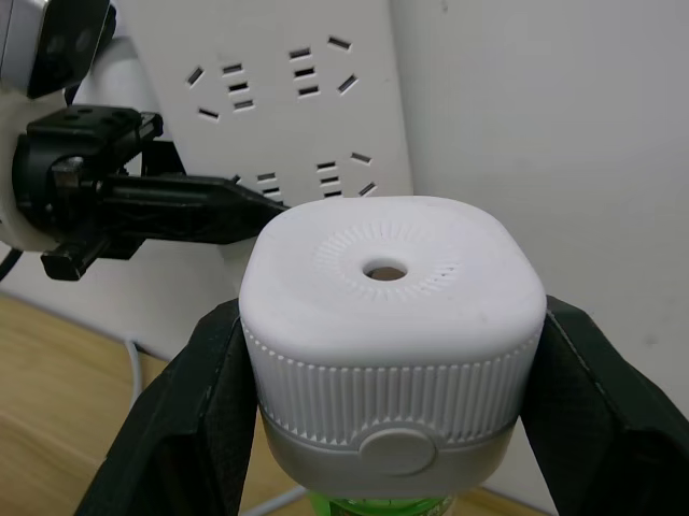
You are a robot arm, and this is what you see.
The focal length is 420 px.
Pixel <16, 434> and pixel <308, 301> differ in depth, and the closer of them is pixel <308, 301>.
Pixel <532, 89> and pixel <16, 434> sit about 18.6 inches from each other.
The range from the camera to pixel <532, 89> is 7.0 inches.
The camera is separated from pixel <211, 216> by 6.6 inches.
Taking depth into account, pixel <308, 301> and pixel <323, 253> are 0.7 inches apart.
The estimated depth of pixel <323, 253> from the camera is 3.5 inches.
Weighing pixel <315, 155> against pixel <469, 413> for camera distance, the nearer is pixel <469, 413>.
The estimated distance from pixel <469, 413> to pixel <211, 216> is 5.1 inches.
